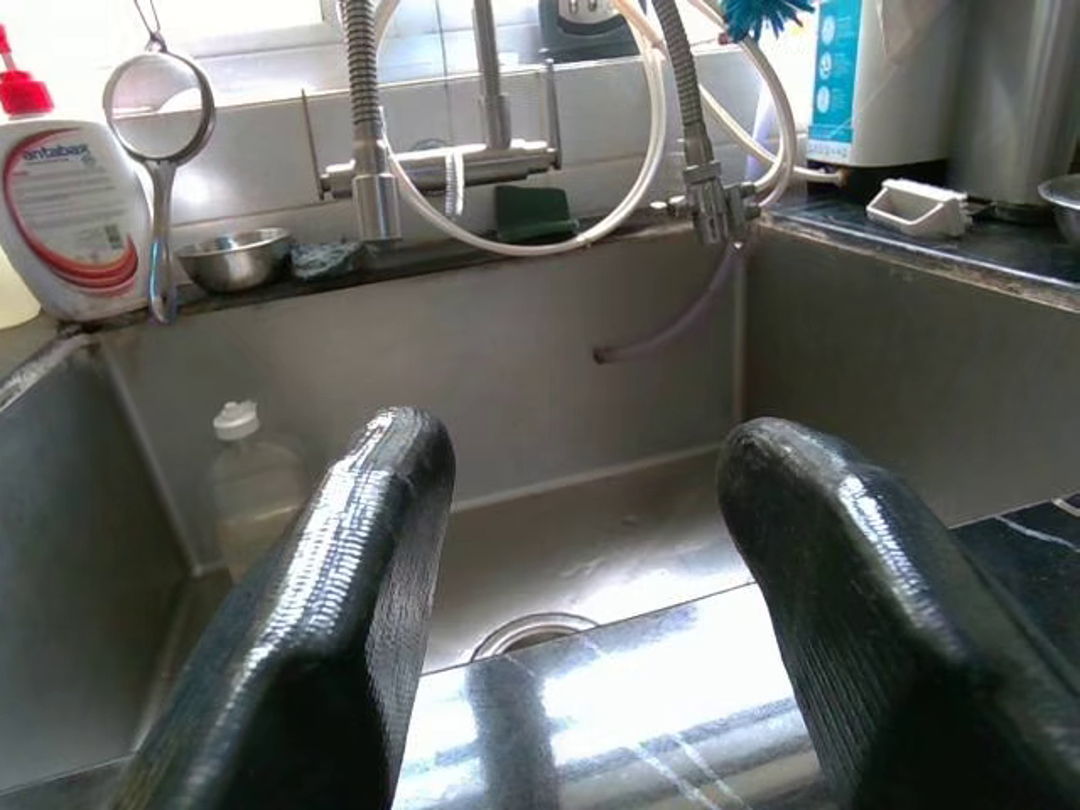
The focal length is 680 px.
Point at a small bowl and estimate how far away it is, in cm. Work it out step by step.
Location: (233, 262)
Edges: (186, 270), (289, 253)
Span in pixels = sqrt((289 - 186)^2 + (270 - 253)^2) = 104 px
Physical span: about 7.4 cm
Distance from the camera = focal length * physical span / span in pixels = 680 * 7.4 / 104 = 48.4 cm
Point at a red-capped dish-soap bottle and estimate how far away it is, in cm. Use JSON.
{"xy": [73, 211], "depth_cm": 46.1}
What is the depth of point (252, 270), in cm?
50.5
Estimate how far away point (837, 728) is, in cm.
6.9
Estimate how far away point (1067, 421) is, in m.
0.33
